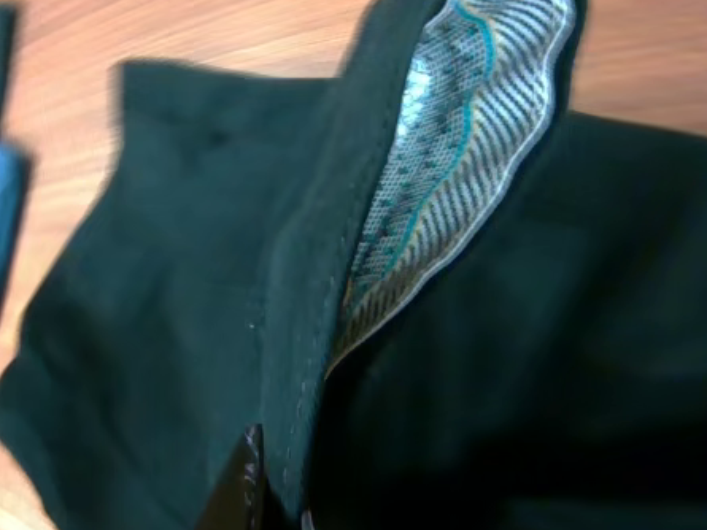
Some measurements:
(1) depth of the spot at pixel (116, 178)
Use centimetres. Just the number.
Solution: 35.5
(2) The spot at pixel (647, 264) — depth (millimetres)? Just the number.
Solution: 198
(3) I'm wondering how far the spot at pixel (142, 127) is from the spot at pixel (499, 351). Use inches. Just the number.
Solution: 11.0
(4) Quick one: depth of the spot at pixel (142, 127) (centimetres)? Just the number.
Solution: 34.7
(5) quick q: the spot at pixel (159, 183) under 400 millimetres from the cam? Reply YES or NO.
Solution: YES.
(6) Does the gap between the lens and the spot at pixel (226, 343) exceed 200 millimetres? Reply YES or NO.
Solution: YES.
